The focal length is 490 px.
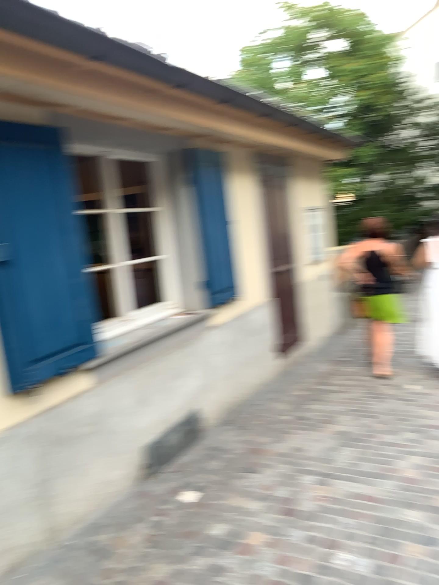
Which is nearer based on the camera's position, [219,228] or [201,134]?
[201,134]

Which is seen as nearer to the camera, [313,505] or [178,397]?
[313,505]

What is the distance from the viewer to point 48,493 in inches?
96.0

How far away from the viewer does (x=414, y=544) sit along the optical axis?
7.59 ft

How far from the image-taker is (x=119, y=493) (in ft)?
9.54

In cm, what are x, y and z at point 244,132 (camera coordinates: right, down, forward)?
(21, -136, 419)

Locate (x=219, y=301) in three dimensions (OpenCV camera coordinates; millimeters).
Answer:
(-8, 93, 4168)

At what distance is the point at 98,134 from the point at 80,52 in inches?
32.2

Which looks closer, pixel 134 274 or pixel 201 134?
pixel 134 274

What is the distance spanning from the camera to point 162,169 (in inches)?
149

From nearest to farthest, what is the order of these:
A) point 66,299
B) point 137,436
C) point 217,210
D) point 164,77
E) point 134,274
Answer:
1. point 66,299
2. point 164,77
3. point 137,436
4. point 134,274
5. point 217,210

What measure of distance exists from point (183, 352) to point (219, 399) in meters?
0.75

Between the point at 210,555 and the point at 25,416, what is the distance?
1.11m

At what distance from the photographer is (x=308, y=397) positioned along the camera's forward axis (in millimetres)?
4555

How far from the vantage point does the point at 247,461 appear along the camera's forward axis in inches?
130

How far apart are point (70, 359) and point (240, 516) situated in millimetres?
1250

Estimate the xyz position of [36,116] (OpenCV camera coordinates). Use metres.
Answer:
(-0.93, -0.88, 2.48)

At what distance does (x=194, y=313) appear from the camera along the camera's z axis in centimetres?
389

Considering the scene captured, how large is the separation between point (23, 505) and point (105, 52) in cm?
217

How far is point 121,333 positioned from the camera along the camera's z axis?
125 inches

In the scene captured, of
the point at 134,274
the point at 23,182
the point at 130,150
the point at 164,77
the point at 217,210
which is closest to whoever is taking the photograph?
the point at 23,182

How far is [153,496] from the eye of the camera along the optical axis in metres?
2.91

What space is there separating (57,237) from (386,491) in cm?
232
